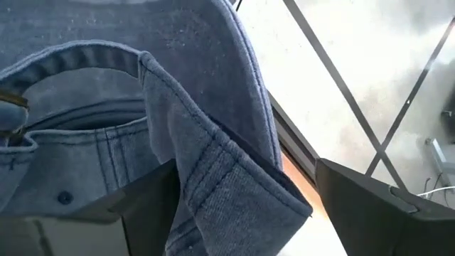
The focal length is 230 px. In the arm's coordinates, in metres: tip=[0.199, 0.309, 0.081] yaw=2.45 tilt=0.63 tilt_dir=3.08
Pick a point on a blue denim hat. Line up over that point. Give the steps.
Blue denim hat: at (106, 126)
Where the gripper would land: (250, 170)
Gap right in the image ≈ -0.058 m
Gap up in the image ≈ 0.022 m
Image right, in the arm's axes = (cos(yaw), sin(yaw)) = (cos(2.45), sin(2.45)) = (-0.770, 0.638)
Image up, in the arm's axes = (-sin(yaw), cos(yaw)) = (-0.638, -0.770)
Move = gap right × image right + gap up × image up = -0.058 × (-0.770, 0.638) + 0.022 × (-0.638, -0.770) = (0.031, -0.054) m
New position = tip + move = (0.199, 0.309) + (0.031, -0.054) = (0.230, 0.255) m
Distance to move = √(0.031² + (-0.054)²) = 0.062 m
Lined up to begin with (within 0.02 m)? 0.062 ≥ 0.02, so no
